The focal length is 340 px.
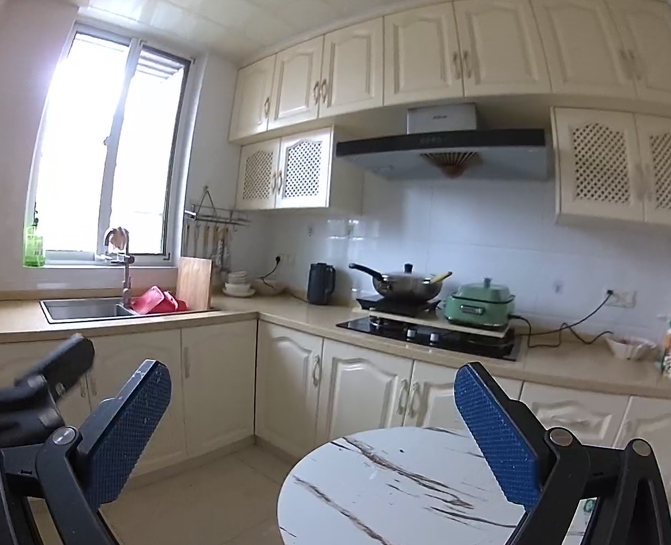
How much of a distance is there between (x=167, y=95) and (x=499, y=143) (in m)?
1.920

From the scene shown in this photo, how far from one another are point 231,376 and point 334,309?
671 millimetres

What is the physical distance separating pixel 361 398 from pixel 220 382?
656 millimetres

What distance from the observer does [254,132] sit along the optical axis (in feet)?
6.151

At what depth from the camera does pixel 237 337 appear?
152.7 centimetres

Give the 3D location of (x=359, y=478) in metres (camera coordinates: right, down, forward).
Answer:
(0.052, 0.386, 0.551)

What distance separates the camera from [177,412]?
1.269 m

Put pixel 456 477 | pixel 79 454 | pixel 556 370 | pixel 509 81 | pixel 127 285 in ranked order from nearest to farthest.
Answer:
1. pixel 79 454
2. pixel 456 477
3. pixel 556 370
4. pixel 509 81
5. pixel 127 285

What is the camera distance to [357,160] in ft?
4.956

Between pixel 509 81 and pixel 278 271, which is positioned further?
pixel 278 271

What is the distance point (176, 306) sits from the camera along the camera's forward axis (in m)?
1.451

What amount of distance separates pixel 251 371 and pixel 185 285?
554 mm

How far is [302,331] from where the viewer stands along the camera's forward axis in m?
1.475

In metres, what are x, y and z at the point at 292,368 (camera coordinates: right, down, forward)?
(-0.192, 0.442, 1.512)

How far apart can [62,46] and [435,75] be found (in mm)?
1956

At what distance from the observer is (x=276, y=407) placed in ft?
5.169

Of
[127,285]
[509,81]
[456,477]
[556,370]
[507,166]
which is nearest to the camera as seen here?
[456,477]

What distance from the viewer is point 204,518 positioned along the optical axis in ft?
3.381

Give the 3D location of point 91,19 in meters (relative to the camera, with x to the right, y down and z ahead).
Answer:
(-1.409, -1.512, 1.180)

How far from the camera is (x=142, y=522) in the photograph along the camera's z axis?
2.933ft

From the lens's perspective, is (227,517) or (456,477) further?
(227,517)

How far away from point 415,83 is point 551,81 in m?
0.600
